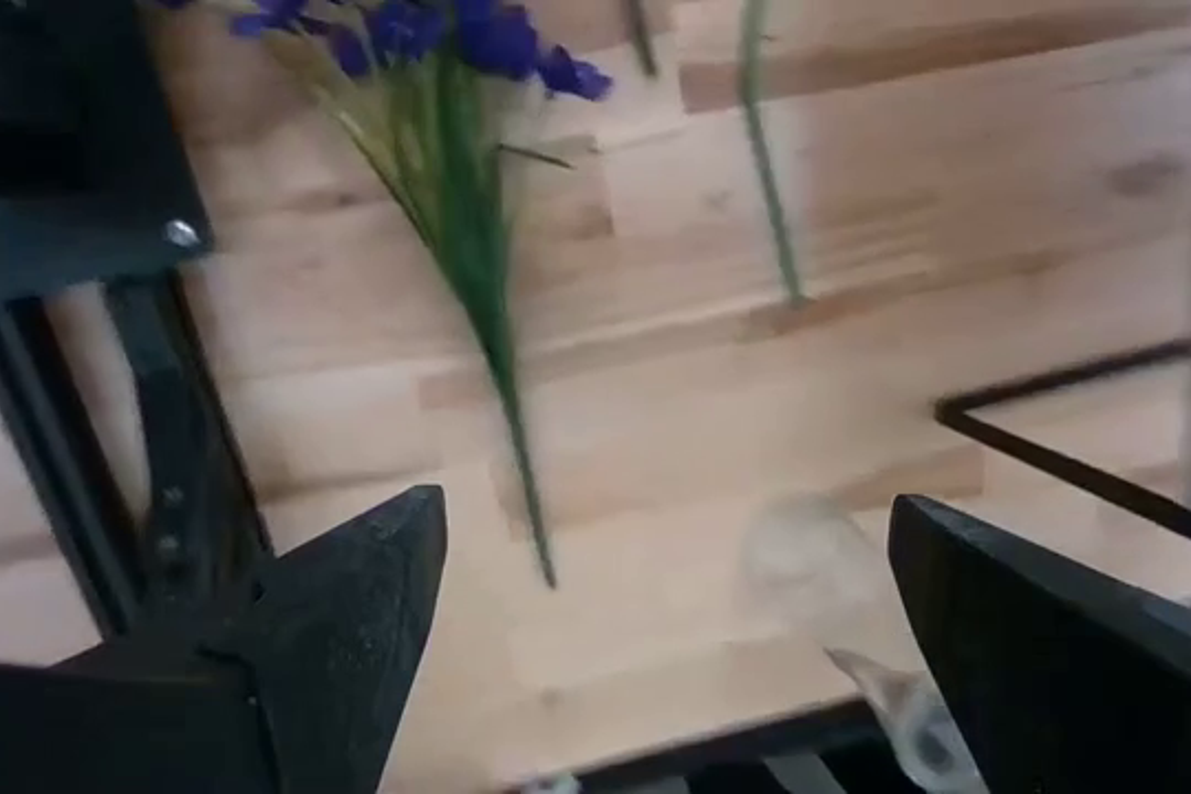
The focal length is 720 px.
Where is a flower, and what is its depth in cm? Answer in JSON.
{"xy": [572, 76], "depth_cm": 29.0}
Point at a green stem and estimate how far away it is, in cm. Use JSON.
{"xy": [781, 228], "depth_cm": 32.0}
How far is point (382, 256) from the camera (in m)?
0.301
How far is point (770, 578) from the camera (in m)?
0.366
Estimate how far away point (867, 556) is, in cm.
37.1
